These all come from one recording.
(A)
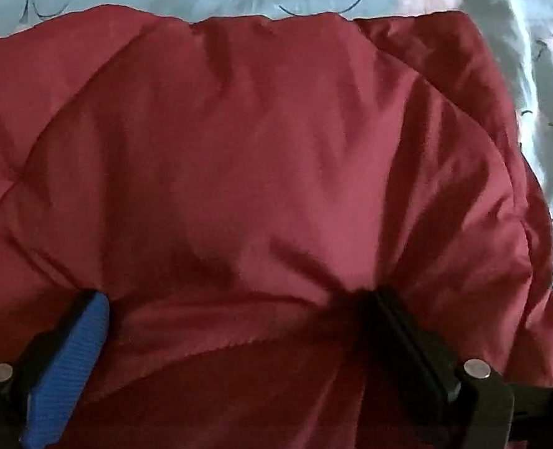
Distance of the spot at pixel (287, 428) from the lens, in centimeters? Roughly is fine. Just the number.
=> 9
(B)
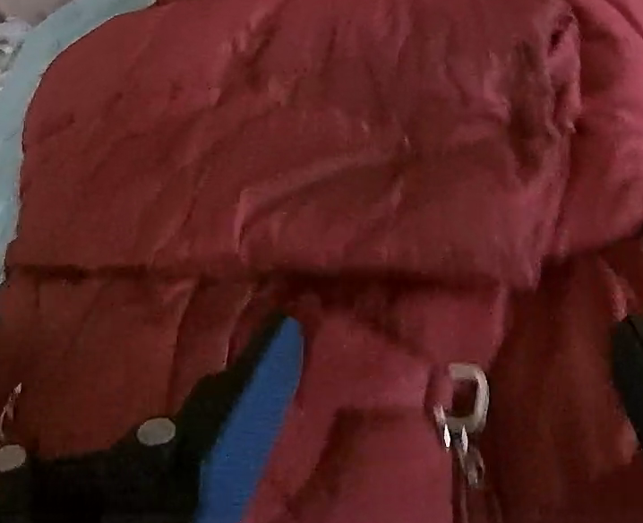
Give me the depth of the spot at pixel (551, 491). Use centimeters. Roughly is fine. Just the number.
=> 15
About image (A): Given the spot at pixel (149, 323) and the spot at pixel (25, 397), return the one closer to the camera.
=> spot at pixel (25, 397)
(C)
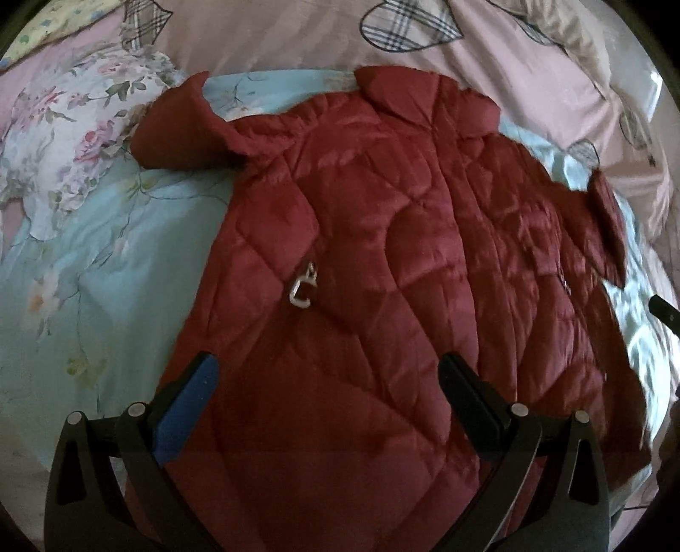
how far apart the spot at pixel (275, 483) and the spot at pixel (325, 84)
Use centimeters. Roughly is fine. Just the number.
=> 61
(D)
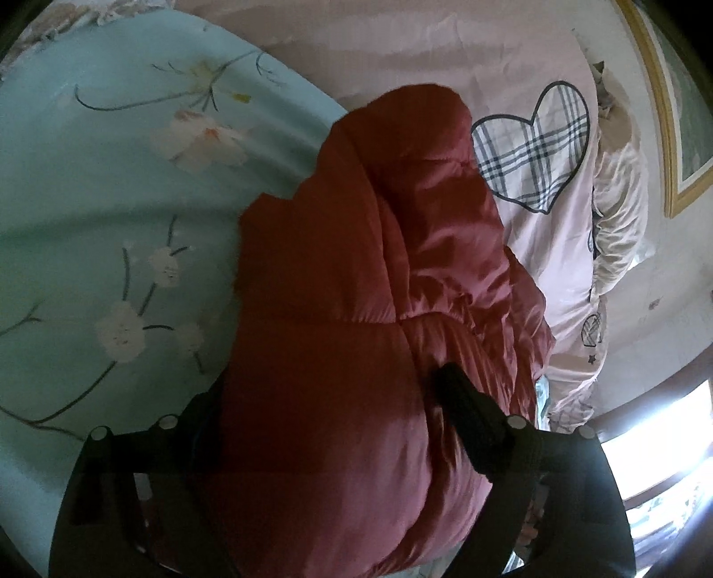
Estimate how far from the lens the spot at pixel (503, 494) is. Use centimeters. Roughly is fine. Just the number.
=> 4
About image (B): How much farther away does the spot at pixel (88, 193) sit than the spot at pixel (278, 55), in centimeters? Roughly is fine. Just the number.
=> 6
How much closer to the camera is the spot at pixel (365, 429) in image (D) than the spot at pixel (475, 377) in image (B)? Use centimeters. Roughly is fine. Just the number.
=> 11
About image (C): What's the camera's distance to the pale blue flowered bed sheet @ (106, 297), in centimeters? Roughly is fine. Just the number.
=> 24
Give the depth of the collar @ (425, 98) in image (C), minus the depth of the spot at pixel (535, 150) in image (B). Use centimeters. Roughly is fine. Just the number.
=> 17
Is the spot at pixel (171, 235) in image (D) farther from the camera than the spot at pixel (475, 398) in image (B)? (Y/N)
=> N
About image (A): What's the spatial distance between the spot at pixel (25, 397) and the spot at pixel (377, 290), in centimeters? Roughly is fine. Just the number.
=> 9
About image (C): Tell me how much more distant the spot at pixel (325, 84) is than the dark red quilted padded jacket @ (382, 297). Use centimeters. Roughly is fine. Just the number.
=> 21
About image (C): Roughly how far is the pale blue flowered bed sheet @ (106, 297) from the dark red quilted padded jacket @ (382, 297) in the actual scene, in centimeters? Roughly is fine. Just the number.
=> 32
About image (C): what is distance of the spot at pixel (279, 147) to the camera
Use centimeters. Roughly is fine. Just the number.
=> 27
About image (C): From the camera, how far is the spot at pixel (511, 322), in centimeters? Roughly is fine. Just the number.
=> 21
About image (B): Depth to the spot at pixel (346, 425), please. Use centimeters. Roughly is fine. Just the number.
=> 21
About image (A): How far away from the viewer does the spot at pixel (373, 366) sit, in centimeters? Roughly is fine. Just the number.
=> 10
